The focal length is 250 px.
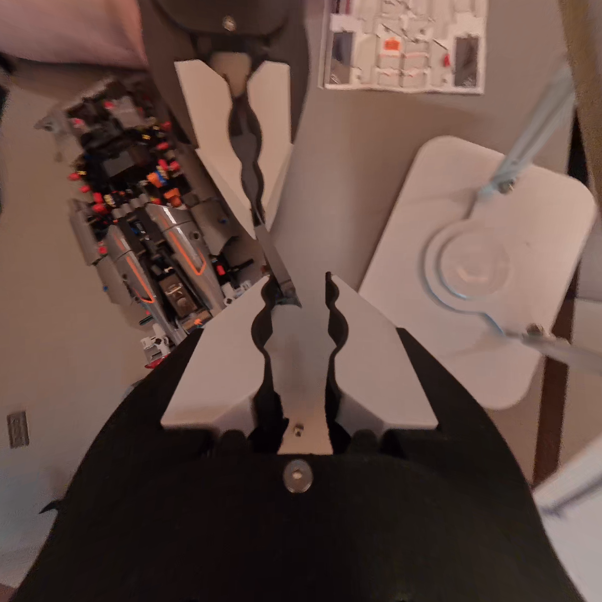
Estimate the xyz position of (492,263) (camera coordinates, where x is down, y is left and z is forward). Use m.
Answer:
(-0.034, -0.170, 0.225)

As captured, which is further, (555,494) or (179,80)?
(179,80)

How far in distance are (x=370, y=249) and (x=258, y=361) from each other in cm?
19.6

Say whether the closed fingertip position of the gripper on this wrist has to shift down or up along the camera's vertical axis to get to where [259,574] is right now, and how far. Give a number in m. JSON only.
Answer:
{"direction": "down", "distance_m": 0.056}

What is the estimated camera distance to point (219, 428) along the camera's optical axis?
63 mm

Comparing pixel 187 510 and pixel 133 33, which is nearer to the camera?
pixel 187 510

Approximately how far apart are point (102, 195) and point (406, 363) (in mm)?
282

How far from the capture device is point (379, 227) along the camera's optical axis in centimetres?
24.5

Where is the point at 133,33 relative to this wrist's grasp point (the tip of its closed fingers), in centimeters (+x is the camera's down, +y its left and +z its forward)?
(-17.2, 11.7, 2.4)

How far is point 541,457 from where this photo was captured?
223 millimetres

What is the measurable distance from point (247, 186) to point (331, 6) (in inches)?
8.25

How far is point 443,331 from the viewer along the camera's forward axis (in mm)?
231

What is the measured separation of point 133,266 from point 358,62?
0.958 ft

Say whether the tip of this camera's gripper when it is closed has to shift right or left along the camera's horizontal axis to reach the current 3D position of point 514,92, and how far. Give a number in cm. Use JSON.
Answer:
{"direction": "right", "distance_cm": 20.8}

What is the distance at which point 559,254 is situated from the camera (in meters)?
0.23

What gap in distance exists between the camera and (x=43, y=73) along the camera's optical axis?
275 millimetres

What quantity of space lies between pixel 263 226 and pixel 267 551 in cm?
15.4

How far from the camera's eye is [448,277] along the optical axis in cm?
22.6

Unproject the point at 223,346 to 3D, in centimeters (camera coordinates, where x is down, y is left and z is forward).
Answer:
(1.5, 2.6, 8.5)

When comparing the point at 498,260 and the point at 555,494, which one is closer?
the point at 555,494

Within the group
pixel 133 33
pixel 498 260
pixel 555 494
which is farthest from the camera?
pixel 498 260

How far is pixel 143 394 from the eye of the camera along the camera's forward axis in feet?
0.23

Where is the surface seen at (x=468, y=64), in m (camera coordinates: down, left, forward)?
(-0.234, -0.166, 0.250)

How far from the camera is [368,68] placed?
0.840ft

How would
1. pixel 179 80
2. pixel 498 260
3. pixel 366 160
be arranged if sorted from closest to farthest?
pixel 179 80 → pixel 498 260 → pixel 366 160

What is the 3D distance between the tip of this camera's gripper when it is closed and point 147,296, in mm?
128

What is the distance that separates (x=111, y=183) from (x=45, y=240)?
0.368 ft
